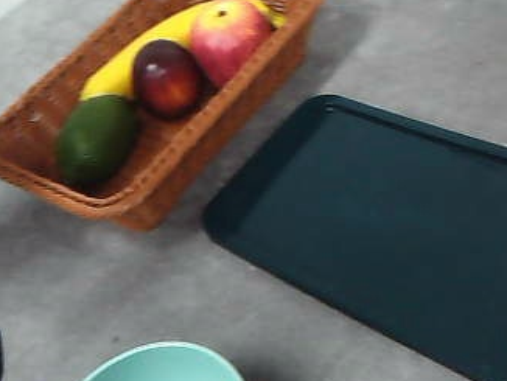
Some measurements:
In which lateral direction, left or right, does the flat dark tray @ x=425, y=235 sit relative to the gripper? -> Right
tcp to the flat dark tray @ x=425, y=235 along the approach axis, how far -> About 31.0 cm
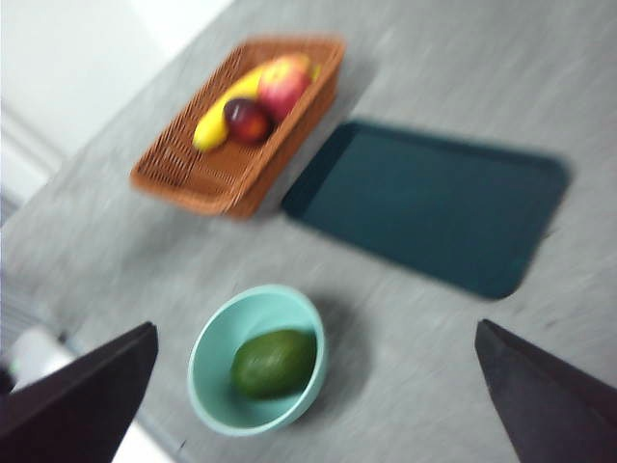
In which lateral direction, left or right, does the avocado @ x=275, y=363 sit relative to the gripper? -> Left
tcp to the tray @ x=434, y=217 along the approach axis, how far -> About 29.3 cm
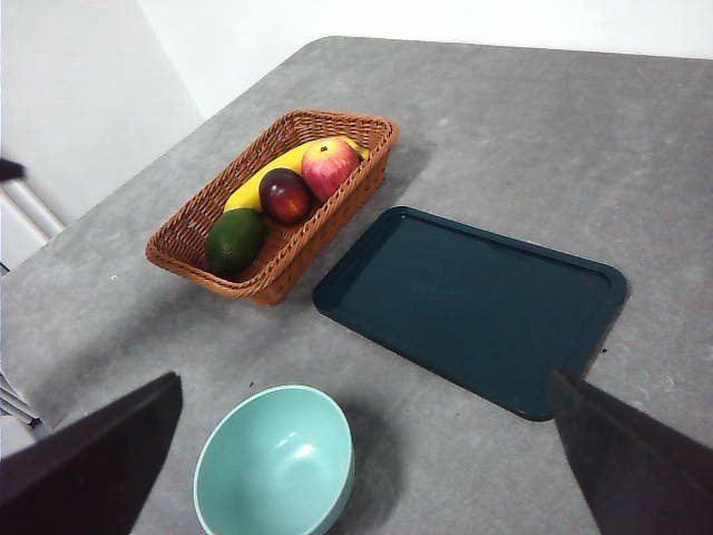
In which lateral direction, left or right, does the teal bowl @ x=274, y=464 sit relative to the gripper? -> Left
tcp to the dark tray @ x=474, y=307 along the approach axis, how far -> About 31.2 cm
